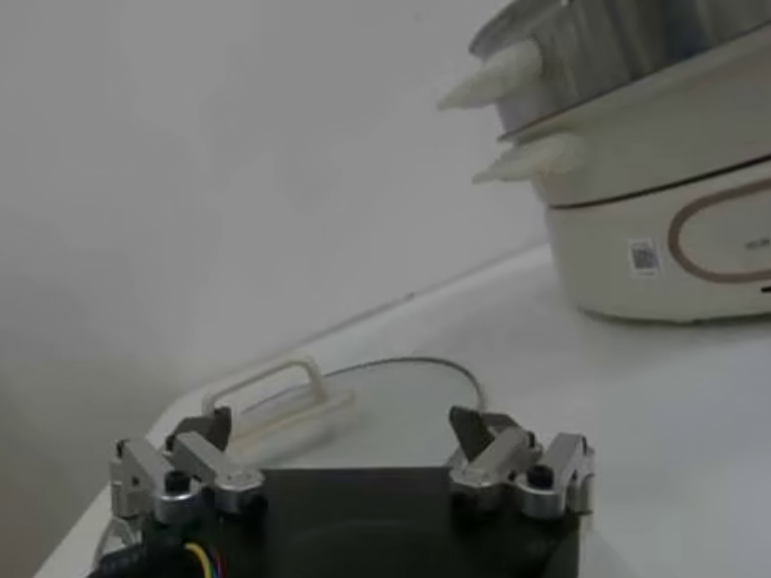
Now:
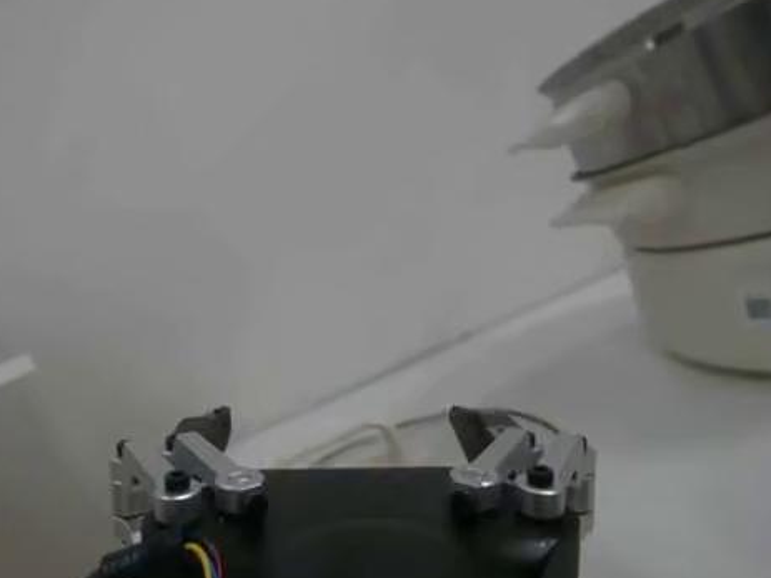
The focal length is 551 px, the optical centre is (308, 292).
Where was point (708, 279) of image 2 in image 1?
[606, 232]
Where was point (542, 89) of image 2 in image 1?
[471, 47]
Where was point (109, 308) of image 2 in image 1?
[59, 253]
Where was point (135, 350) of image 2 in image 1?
[85, 296]
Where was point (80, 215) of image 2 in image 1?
[32, 157]
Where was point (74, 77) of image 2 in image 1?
[29, 14]
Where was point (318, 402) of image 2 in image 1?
[265, 354]
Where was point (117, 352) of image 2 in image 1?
[66, 297]
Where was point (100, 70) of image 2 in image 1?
[56, 9]
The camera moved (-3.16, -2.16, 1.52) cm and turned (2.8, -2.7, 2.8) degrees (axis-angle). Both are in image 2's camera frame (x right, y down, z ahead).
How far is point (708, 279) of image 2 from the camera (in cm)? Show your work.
Same point in image 1: (606, 232)
Lens distortion: small
Corrected for the turn = (606, 232) rotated by (-2.8, 2.7, -2.8) degrees = (636, 242)
Parallax in x = 636 - 708 = -72 px
Pixels from centre = 636 - 308 = 328 px
Depth = (focal length * move right - pixels from centre * move ahead) / parallax = (551 * (-3.16) - 328 * 1.52) / (-72) = (-1741.16 - 498.56) / (-72) = -2239.72 / (-72) = 31.1 cm
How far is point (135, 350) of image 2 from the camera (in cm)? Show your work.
Same point in image 1: (85, 296)
Lens distortion: small
Corrected for the turn = (85, 296) rotated by (-2.8, 2.7, -2.8) degrees = (115, 333)
Parallax in x = 115 - 135 = -20 px
Pixels from centre = 115 - 308 = -193 px
Depth = (focal length * move right - pixels from centre * move ahead) / parallax = (551 * (-3.16) - (-193) * 1.52) / (-20) = (-1741.16 - (-293.36)) / (-20) = -1447.8 / (-20) = 72.4 cm
